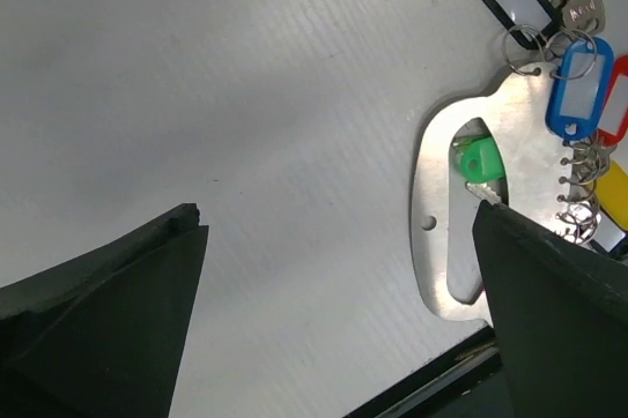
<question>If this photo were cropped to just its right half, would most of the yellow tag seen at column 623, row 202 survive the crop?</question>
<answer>Yes.</answer>
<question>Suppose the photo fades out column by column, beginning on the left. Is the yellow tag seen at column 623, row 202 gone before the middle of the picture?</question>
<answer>No.</answer>
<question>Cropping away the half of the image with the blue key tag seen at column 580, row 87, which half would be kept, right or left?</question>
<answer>Left.</answer>
